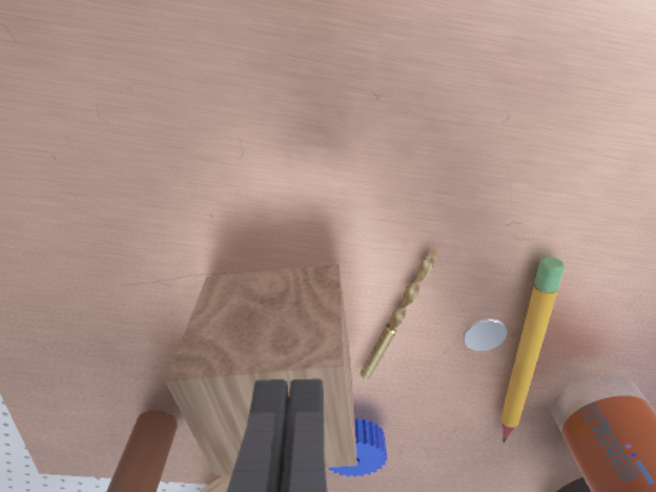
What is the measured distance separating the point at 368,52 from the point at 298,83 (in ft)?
0.09

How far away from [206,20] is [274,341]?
11.0 centimetres

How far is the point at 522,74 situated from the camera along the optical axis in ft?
0.50

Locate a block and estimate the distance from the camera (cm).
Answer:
(264,344), 15.3 cm

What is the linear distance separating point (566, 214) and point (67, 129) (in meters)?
0.20

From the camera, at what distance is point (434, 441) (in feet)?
0.87

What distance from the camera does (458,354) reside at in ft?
0.73

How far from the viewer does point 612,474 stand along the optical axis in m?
0.20

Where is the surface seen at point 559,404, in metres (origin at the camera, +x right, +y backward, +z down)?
(0.137, -0.239, 0.094)

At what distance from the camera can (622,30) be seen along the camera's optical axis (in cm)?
14.5

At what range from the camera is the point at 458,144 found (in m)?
0.16

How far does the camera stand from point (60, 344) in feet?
0.72

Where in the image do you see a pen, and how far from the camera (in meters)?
[531, 341], 0.206 meters

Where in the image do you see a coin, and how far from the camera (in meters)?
(485, 334), 0.213 meters

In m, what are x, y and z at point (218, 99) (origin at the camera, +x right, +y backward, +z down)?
(-0.039, -0.156, -0.051)

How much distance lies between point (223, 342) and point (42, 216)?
0.10 m

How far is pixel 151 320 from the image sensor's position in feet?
0.69

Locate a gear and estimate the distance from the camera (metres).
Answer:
(367,449), 0.242 metres
